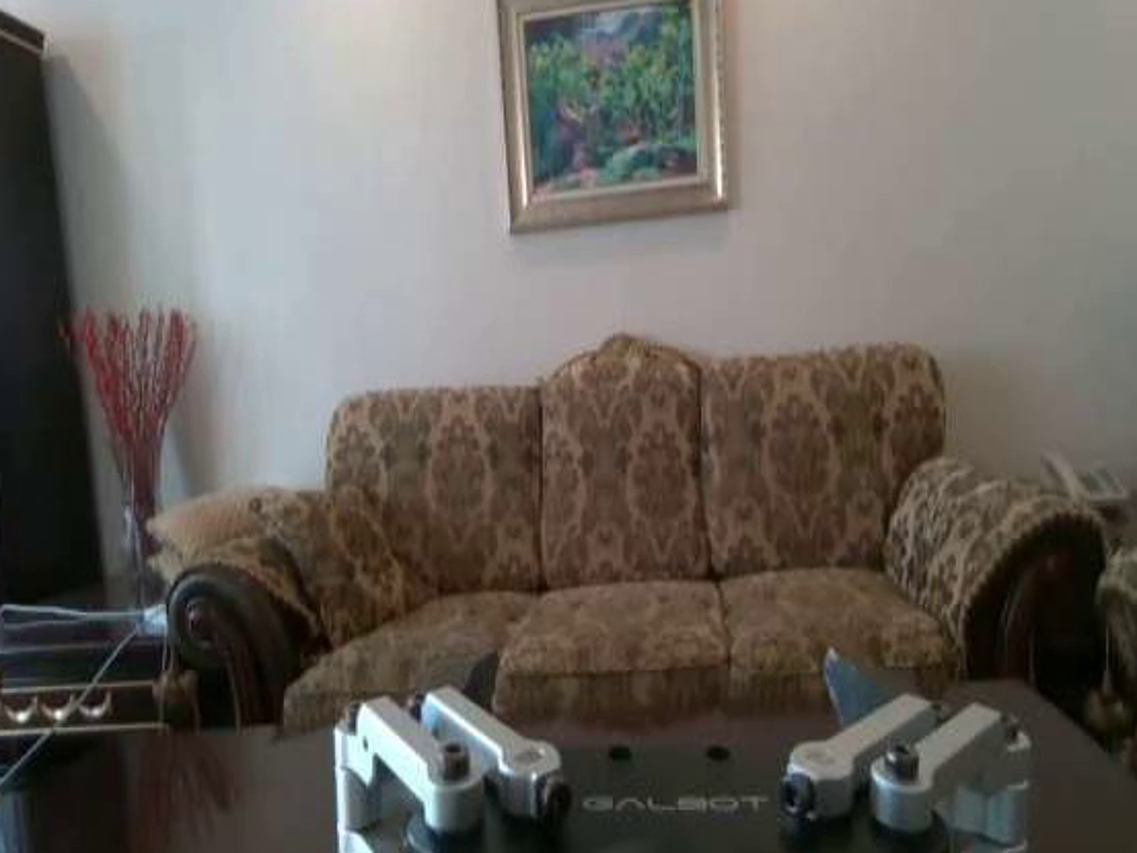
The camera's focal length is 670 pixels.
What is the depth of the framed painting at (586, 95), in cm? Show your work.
Physical span: about 77.0 cm
Edge pixels: (505, 100), (721, 88)
Span in pixels = sqrt((721 - 505)^2 + (100 - 88)^2) = 216 px
Depth = focal length * physical span / span in pixels = 670 * 77.0 / 216 = 238.8 cm
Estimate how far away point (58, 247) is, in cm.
256.8
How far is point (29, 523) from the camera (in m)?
2.408
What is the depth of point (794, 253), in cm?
237.6
